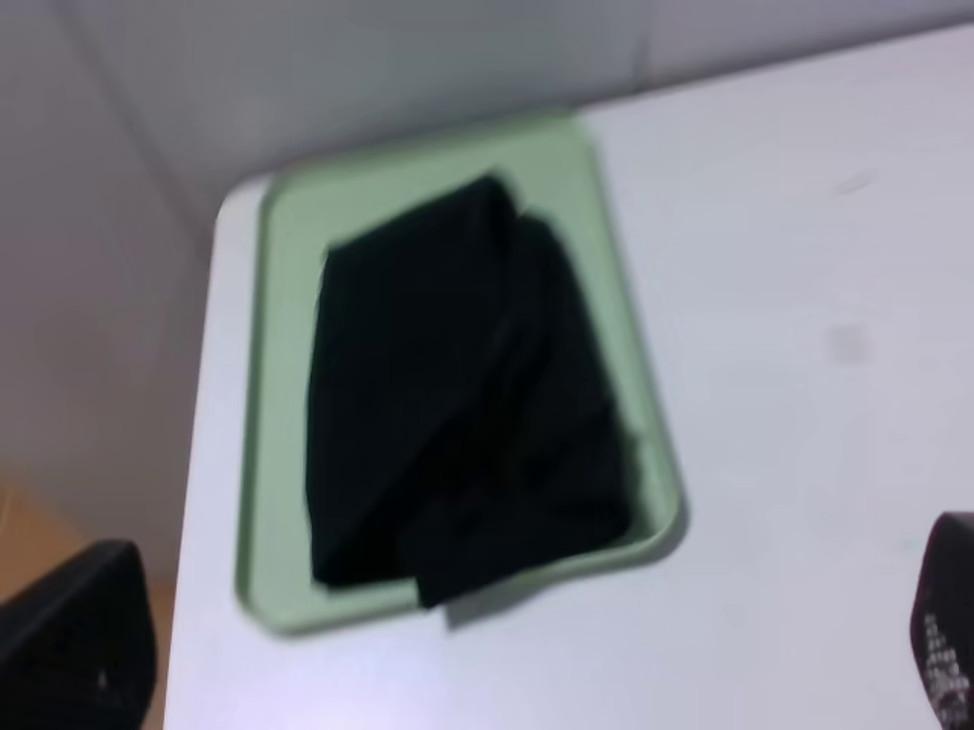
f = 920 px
**need width of the black cloth @ (464, 444)**
Maybe 18.0 centimetres.

**In this image, which is closer: the black cloth @ (464, 444) or the tray @ (315, 204)?**
The black cloth is nearer the lens.

